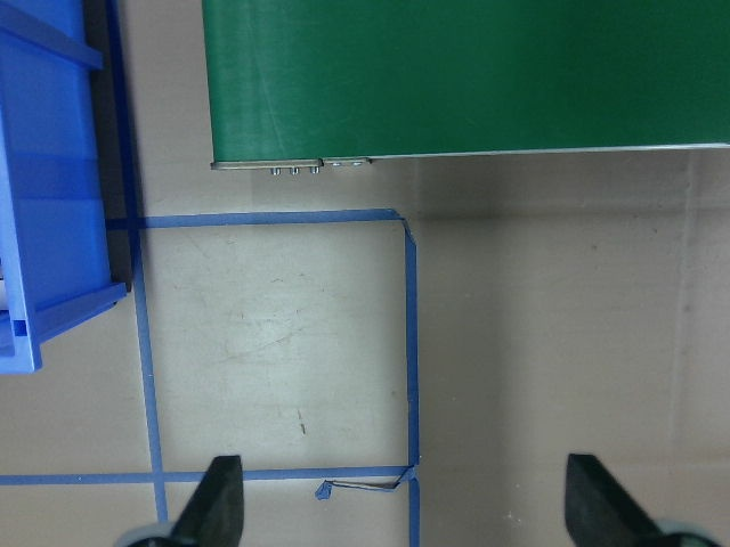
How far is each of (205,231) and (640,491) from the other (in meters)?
0.467

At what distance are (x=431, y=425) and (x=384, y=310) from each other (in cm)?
11.7

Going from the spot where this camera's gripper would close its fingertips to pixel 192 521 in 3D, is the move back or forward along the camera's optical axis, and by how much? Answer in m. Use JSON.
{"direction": "back", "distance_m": 0.049}

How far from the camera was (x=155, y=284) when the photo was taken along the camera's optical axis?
465mm

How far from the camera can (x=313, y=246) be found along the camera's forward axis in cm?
46.0

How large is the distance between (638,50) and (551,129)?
7.9 centimetres

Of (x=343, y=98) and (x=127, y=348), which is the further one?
(x=127, y=348)

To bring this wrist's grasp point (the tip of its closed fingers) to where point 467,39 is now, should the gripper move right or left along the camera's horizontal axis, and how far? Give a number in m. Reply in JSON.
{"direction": "right", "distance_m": 0.056}

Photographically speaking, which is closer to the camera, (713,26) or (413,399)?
(713,26)

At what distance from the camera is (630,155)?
1.467 ft

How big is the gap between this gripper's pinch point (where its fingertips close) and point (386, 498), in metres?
0.371

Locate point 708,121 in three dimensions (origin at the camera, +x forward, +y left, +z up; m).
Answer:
(0.376, -0.243, 0.110)

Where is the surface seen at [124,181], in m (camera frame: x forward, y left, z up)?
(0.450, 0.207, 0.080)

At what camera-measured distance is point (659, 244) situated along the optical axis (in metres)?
0.460

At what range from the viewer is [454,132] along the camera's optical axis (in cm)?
37.6

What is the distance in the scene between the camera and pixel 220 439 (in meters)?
0.489

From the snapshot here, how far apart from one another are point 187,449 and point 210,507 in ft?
1.348

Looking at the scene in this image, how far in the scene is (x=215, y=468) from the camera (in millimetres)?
135

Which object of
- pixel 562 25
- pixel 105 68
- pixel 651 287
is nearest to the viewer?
pixel 562 25

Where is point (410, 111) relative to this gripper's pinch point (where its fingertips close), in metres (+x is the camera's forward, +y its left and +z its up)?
(0.214, -0.017, 0.174)

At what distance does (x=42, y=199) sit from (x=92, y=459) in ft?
0.853

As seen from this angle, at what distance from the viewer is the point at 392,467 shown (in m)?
0.493

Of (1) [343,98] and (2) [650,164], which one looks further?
(2) [650,164]

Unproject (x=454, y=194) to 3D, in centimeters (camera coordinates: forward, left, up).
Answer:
(45.2, -7.4, 7.0)

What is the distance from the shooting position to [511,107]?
0.374 meters

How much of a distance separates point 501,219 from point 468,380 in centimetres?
14.7

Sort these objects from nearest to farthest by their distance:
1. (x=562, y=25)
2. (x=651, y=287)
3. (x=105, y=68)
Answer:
(x=562, y=25)
(x=105, y=68)
(x=651, y=287)
